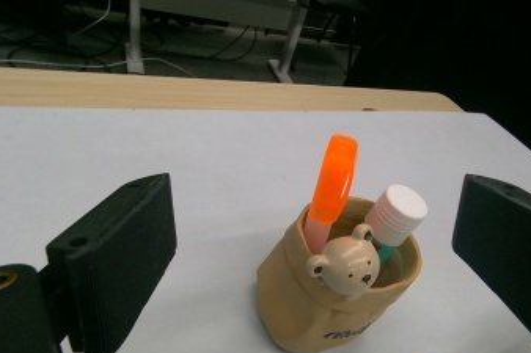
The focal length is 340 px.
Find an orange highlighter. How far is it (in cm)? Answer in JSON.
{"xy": [336, 171], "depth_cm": 15.5}
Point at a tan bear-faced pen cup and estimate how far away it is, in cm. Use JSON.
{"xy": [313, 317], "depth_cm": 18.5}
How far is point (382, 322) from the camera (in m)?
0.252
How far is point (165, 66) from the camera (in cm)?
156.0
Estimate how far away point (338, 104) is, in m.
0.511
